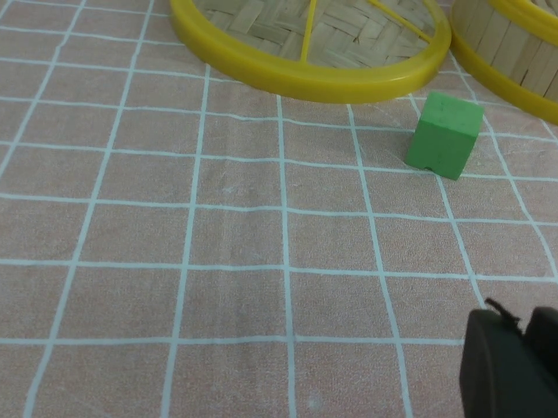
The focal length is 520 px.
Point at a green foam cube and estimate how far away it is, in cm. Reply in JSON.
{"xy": [448, 128], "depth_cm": 28.9}
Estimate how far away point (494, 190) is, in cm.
30.9
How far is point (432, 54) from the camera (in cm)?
37.5
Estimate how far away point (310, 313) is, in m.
0.23
